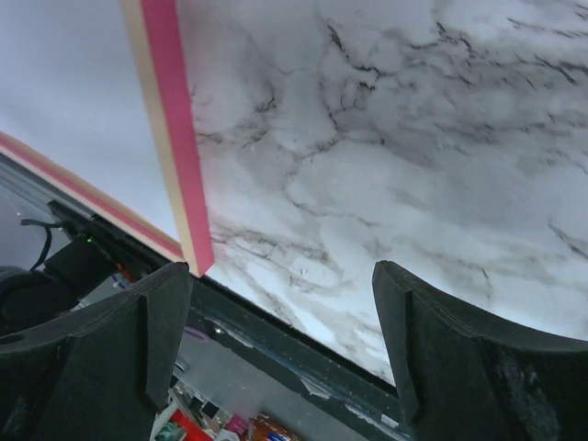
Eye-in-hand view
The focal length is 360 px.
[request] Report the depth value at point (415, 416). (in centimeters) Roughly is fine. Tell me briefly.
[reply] Along the camera's viewing axis, point (415, 416) is 10 centimeters out.
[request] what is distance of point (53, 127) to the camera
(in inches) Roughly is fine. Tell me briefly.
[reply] In this image, the depth of point (53, 127) is roughly 13 inches.
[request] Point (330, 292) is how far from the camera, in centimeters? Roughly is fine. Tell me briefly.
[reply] Relative to the camera, point (330, 292) sits at a depth of 25 centimeters.
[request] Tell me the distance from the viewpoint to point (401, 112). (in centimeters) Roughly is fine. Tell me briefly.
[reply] In camera coordinates, point (401, 112) has a depth of 14 centimeters.
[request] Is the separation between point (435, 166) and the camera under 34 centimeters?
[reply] Yes
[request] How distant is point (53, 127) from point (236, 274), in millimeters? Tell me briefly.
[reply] The Euclidean distance from point (236, 274) to point (53, 127) measures 217 millimeters.
